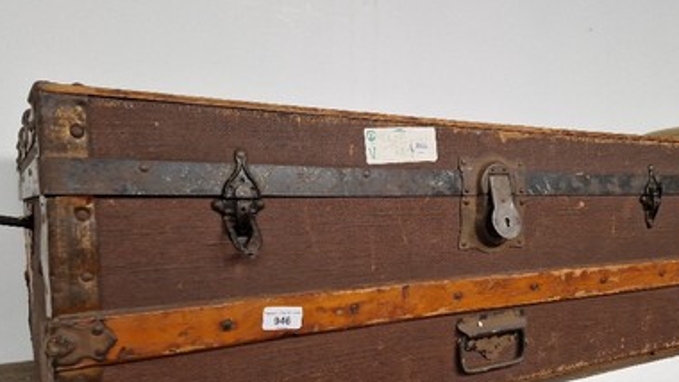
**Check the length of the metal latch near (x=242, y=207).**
About 112 mm

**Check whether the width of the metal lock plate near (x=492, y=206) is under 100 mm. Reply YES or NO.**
YES

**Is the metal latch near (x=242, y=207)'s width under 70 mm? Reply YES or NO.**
YES

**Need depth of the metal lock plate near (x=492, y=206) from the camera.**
About 883 mm

